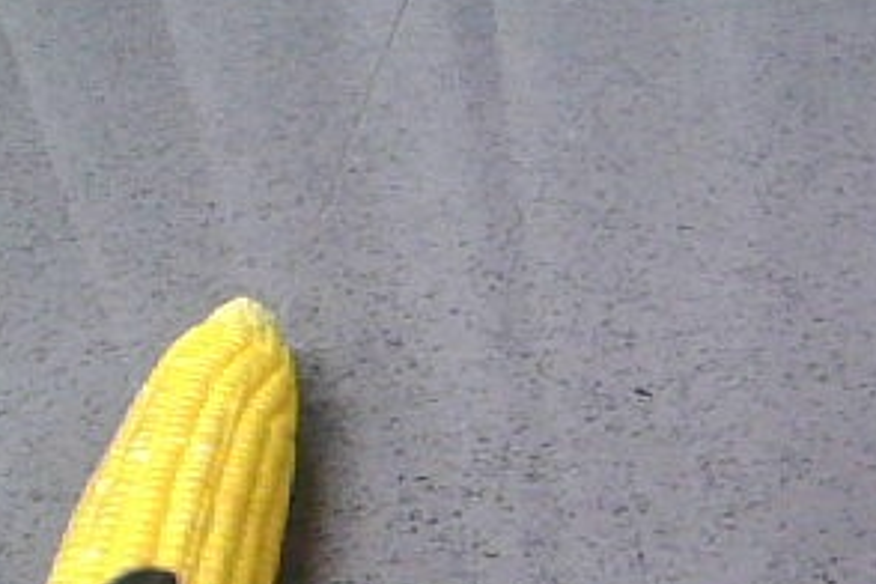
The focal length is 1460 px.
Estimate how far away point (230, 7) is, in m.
0.723
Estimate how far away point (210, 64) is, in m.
0.667
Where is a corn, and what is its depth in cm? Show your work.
Pixel: (186, 496)
Edge pixels: (94, 477), (279, 552)
Apparent size = √((279 - 94)² + (552 - 477)²) = 200 px
Physical size ≈ 4.8 cm
Distance from the camera = focal length · physical size / apparent size = 1460 · 4.8 / 200 = 35.0 cm
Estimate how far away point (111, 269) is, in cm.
52.4
